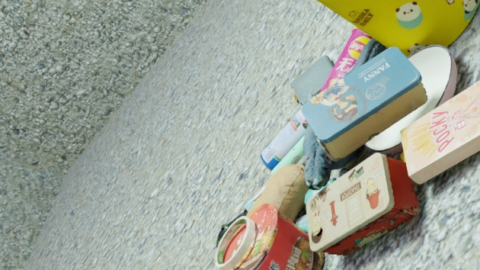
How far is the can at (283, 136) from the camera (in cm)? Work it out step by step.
Edges: (304, 118), (264, 164)
Physical span ≈ 11.9 cm
Span in the image = √((304 - 264)² + (164 - 118)²) = 61 px
Focal length ≈ 700 px
Depth = focal length · physical span / span in the image = 700 · 11.9 / 61 = 136.6 cm
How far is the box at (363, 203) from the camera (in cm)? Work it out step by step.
Edges: (309, 240), (413, 181)
Physical span ≈ 16.5 cm
Span in the image = √((413 - 309)² + (240 - 181)²) = 120 px
Depth = focal length · physical span / span in the image = 700 · 16.5 / 120 = 96.2 cm
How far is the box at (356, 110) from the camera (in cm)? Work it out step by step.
Edges: (315, 135), (415, 67)
Physical span ≈ 17.2 cm
Span in the image = √((415 - 315)² + (135 - 67)²) = 121 px
Depth = focal length · physical span / span in the image = 700 · 17.2 / 121 = 99.5 cm
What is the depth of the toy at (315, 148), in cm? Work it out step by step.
Edges: (385, 46), (304, 164)
Physical span ≈ 23.2 cm
Span in the image = √((385 - 304)² + (164 - 46)²) = 143 px
Depth = focal length · physical span / span in the image = 700 · 23.2 / 143 = 113.6 cm
